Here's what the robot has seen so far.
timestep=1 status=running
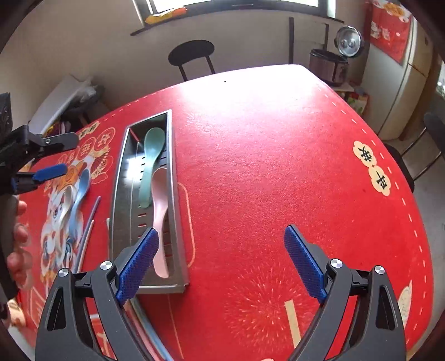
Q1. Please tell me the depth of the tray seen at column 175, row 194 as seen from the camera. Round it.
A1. ~0.20 metres

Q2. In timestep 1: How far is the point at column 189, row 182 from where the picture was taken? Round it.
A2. ~0.25 metres

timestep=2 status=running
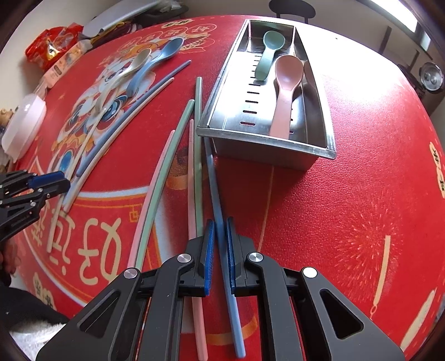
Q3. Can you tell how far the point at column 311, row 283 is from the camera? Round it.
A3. ~0.05 metres

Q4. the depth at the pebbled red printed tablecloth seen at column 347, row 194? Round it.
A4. ~0.12 metres

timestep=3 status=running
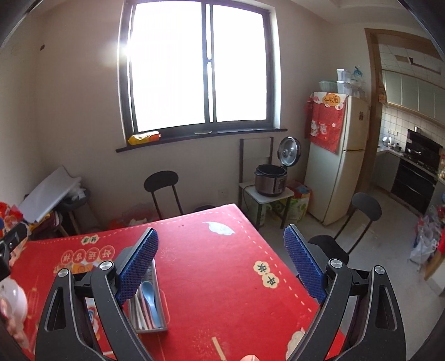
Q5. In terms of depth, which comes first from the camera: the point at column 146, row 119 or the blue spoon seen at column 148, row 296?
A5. The blue spoon seen at column 148, row 296

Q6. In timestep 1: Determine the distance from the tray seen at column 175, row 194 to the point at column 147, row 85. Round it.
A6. ~1.13 metres

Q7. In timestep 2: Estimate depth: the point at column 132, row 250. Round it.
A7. ~0.13 metres

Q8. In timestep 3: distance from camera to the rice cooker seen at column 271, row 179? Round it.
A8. ~1.32 metres

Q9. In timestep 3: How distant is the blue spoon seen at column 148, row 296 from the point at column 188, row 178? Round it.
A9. ~1.14 metres

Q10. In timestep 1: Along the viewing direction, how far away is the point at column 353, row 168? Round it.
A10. ~0.21 metres

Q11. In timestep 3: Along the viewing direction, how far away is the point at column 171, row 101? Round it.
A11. ~1.26 metres

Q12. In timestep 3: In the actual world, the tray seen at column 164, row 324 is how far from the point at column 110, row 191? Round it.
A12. ~1.24 metres

